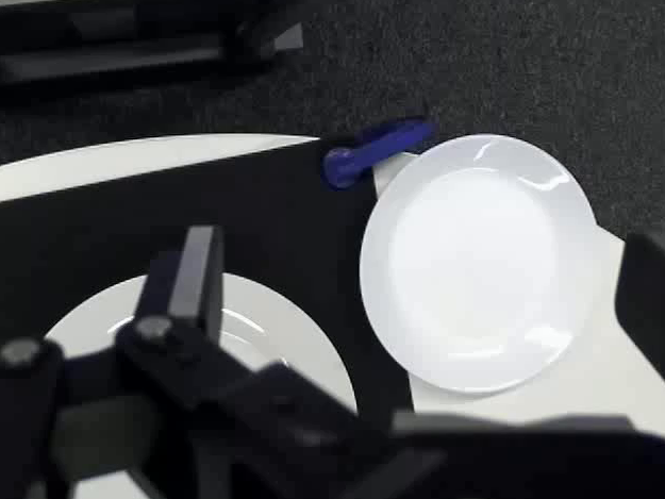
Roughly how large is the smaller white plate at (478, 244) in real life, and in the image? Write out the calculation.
Physical size ≈ 18.9 cm
Edges: (470, 392), (484, 136)
Size in pixels = √((484 − 470)² + (392 − 136)²) = 256 px
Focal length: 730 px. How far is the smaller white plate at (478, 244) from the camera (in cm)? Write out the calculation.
Distance from the camera = focal length × physical size ÷ size in pixels = 730 × 18.9 ÷ 256 = 53.9 cm
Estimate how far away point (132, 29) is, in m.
1.088
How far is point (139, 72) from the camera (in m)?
1.218
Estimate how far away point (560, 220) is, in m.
0.551
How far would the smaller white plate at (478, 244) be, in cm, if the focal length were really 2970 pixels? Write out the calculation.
Distance from the camera = focal length × physical size ÷ size in pixels = 2970 × 18.9 ÷ 256 = 219.3 cm
